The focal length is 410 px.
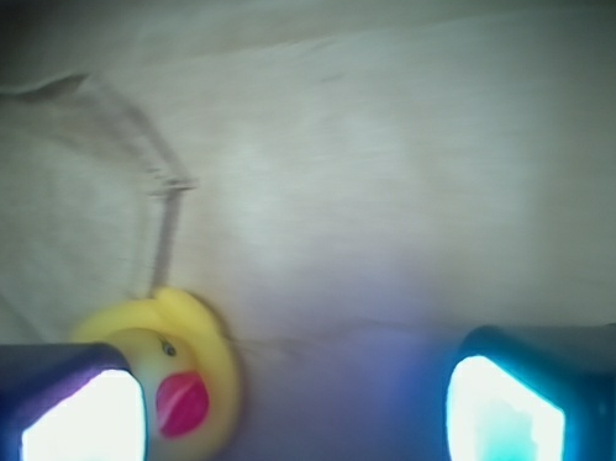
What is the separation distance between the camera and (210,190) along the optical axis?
0.093 meters

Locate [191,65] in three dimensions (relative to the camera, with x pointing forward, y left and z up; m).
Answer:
(0.096, 0.028, 0.040)

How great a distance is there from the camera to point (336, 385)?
3.42 inches

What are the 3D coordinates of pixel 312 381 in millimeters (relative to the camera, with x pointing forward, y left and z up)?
(87, -1, -32)

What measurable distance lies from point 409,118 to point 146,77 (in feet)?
0.210

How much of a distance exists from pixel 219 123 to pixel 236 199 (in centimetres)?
1.9

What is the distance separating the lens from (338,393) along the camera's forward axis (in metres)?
0.087

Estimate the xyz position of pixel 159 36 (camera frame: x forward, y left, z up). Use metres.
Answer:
(0.097, 0.037, 0.049)

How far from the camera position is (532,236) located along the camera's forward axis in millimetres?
86

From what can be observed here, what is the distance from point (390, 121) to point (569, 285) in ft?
0.165

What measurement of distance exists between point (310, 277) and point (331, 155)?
0.027 m

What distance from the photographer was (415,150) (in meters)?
0.090

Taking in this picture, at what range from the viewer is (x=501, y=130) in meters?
0.088

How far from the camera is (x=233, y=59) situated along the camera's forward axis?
0.312ft

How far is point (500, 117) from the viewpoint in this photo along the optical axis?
0.089m

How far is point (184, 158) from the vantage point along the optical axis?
94 millimetres

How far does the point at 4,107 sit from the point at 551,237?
0.453 feet
